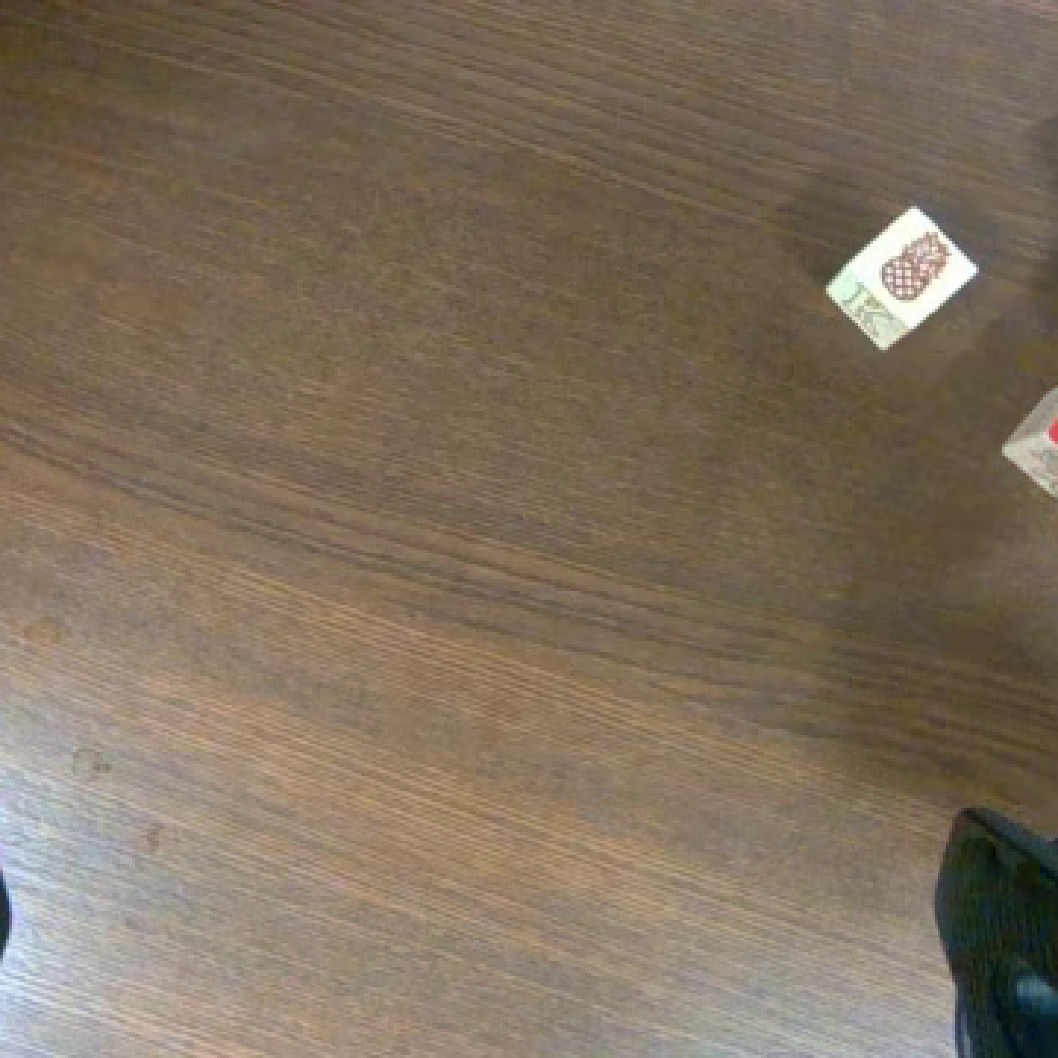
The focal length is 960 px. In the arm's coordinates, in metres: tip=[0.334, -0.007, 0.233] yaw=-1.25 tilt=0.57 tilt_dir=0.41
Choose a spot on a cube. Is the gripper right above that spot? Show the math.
Cube: pixel (909, 268)
Spot straight below the gripper: (515, 705)
Offset right in the image ~ 0.129 m
Offset up in the image ~ 0.145 m
Image right, in the arm's axes = (cos(yaw), sin(yaw)) = (cos(-1.25), sin(-1.25)) = (0.315, -0.949)
Image up, in the arm's axes = (-sin(yaw), cos(yaw)) = (0.949, 0.315)
Move = offset right * image right + offset up * image up = 0.129 * (0.315, -0.949) + 0.145 * (0.949, 0.315) = (0.178, -0.077) m
New position = tip + move = (0.334, -0.007) + (0.178, -0.077) = (0.512, -0.084) m
Length of the move = sqrt(0.178**2 + (-0.077)**2) = 0.194 m
Lined up (within 0.02 m)? 0.194 >= 0.02, so no
